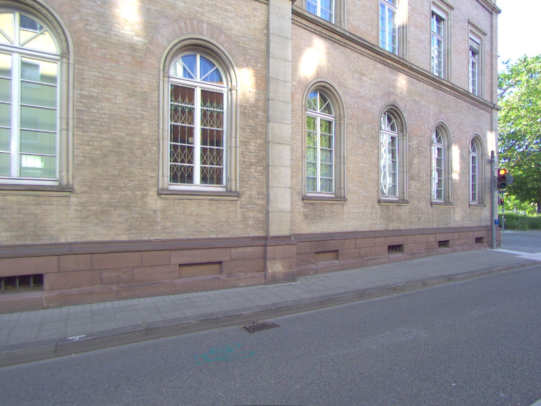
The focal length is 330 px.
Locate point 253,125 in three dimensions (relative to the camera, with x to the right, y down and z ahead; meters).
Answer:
(-0.35, -1.52, 6.83)

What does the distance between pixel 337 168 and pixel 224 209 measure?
365 centimetres

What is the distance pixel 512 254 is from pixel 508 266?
7.27ft

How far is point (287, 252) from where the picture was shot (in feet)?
23.0

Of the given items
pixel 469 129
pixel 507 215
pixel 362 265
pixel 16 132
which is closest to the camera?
pixel 16 132

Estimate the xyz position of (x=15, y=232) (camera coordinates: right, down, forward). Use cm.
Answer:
(-382, 43, 496)

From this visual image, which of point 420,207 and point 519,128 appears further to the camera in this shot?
point 519,128

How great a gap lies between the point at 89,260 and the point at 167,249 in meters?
1.22

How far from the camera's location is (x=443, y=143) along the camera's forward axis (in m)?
12.5

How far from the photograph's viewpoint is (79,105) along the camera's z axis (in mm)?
5393

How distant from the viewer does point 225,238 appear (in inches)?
256

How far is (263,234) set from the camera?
6912 millimetres

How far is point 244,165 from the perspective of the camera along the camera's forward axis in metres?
6.77

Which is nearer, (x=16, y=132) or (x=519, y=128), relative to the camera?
(x=16, y=132)

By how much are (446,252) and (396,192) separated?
9.43 feet

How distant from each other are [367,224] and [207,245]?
5051mm

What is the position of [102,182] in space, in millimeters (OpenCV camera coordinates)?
(-2802, -320, 5540)

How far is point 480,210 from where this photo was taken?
14.1 meters

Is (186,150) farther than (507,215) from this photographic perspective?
No

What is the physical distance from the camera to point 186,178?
714cm

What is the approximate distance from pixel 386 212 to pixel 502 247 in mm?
7215

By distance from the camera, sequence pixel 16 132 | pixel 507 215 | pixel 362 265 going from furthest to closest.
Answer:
pixel 507 215 → pixel 362 265 → pixel 16 132

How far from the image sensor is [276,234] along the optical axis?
6.97m
